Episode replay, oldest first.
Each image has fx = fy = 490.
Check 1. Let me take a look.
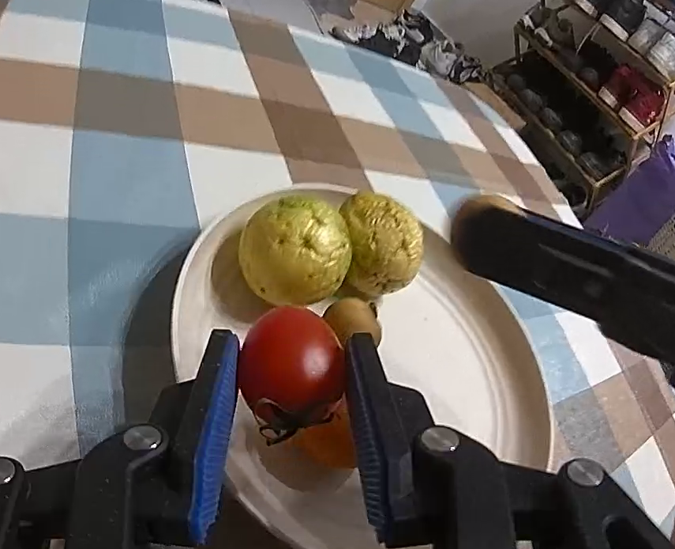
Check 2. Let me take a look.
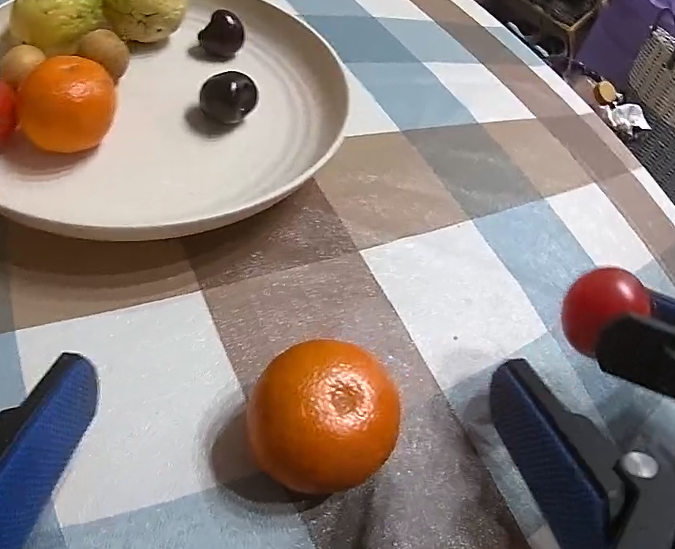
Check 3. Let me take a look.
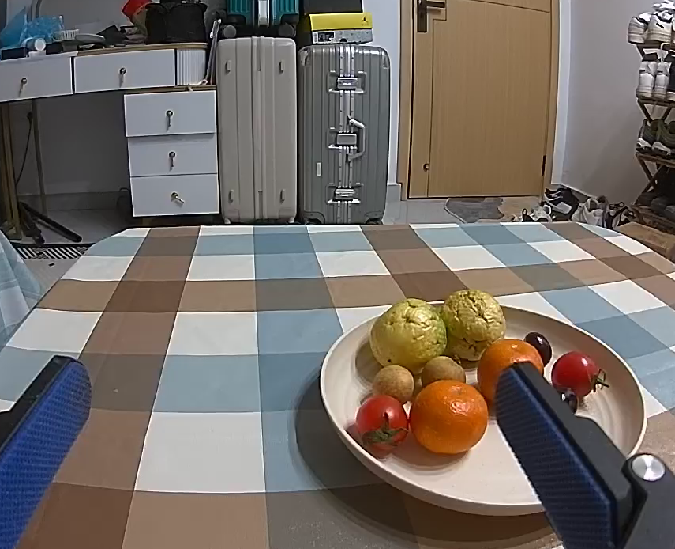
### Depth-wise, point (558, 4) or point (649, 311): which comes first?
Point (649, 311).

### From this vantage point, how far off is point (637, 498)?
Approximately 59 millimetres.

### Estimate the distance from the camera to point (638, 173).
Approximately 1985 millimetres.

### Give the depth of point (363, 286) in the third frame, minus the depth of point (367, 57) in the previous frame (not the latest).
156 millimetres.

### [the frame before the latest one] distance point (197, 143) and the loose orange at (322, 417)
Approximately 136 millimetres.

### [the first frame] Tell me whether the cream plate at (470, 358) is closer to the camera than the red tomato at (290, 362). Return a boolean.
False

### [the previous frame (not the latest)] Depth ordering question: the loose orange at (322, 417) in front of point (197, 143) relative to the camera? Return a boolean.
True

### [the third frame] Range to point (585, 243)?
Approximately 570 millimetres.

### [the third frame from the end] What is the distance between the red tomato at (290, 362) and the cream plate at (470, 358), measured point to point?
Approximately 176 millimetres.

